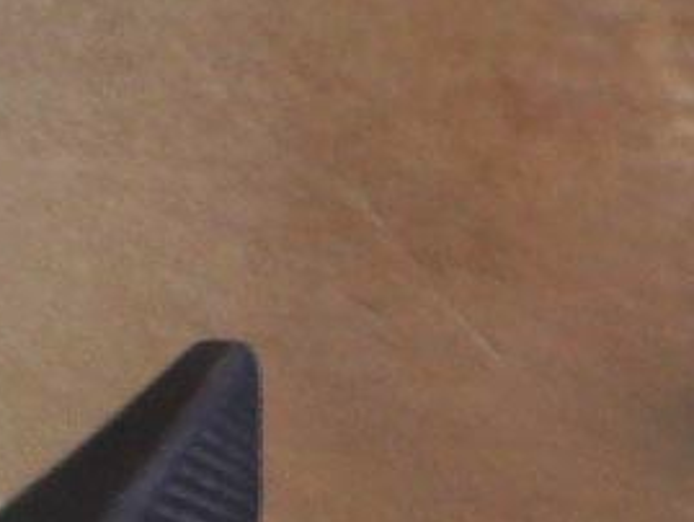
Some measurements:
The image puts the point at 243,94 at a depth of 11.7 cm.
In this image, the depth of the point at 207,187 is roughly 13.2 cm.
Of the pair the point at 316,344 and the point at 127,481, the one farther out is the point at 316,344.
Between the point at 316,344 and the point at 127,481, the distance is 5.6 cm.
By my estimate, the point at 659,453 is 14.2 cm from the camera.
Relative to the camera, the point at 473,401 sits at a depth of 14.8 cm.
